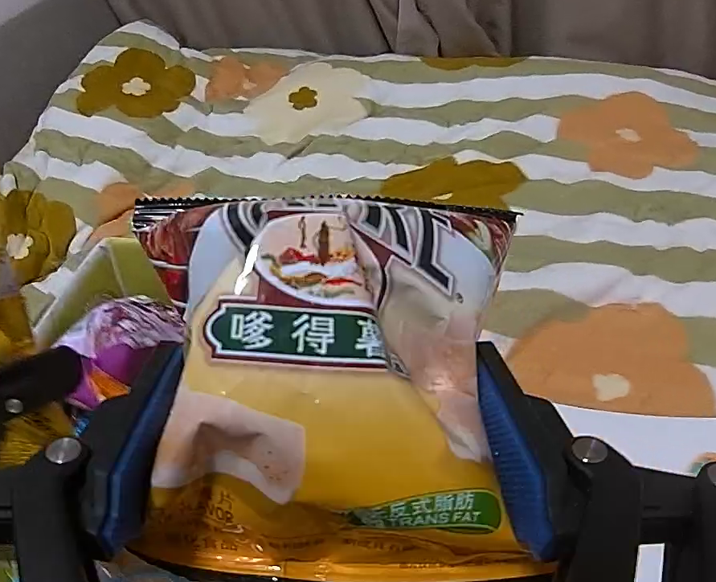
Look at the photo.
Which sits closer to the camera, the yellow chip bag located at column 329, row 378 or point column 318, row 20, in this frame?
The yellow chip bag located at column 329, row 378.

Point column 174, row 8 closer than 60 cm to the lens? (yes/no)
No.

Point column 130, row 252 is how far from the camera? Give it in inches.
Approximately 14.9 in.

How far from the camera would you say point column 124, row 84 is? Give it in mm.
Approximately 1128 mm.

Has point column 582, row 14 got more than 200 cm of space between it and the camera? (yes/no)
No.

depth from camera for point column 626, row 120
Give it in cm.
Approximately 88.6 cm.

